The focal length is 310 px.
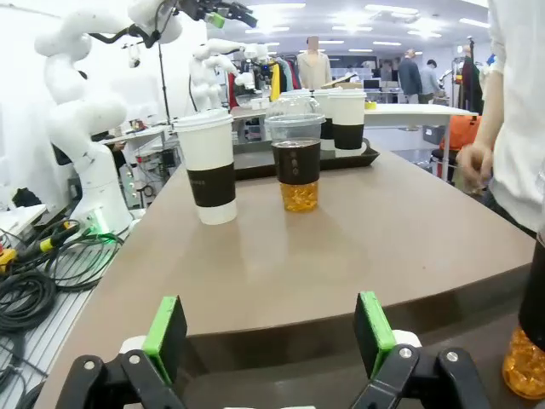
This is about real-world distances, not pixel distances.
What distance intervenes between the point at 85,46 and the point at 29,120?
256.0cm

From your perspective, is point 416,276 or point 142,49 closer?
point 416,276

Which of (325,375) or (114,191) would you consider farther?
(114,191)

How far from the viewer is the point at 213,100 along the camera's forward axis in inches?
103.20

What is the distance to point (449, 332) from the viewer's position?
220 mm

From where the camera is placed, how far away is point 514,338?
0.158 meters

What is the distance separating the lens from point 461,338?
0.690 feet

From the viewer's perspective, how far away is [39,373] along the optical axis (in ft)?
1.134

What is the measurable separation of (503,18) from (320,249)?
1.684 ft

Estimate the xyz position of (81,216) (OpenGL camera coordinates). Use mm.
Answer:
(-535, -10, -747)

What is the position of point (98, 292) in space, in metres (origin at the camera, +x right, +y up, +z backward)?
(-0.213, -0.098, -0.326)

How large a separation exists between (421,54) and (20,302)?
7.360 metres

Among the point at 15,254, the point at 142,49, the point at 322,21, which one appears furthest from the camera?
the point at 322,21

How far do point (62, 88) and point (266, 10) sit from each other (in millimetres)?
5272

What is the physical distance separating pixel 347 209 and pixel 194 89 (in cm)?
227.3

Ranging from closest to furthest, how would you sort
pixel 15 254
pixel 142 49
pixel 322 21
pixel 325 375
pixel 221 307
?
pixel 325 375 → pixel 221 307 → pixel 15 254 → pixel 142 49 → pixel 322 21

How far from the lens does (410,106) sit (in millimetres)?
2082

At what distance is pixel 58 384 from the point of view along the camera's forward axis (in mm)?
195

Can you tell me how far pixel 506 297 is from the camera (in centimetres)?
23.2

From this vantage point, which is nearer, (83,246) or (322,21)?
(83,246)

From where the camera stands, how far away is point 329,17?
491.5 cm

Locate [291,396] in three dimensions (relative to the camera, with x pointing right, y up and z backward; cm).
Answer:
(1.3, -13.1, -19.2)

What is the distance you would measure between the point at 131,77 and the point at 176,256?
230.6 centimetres
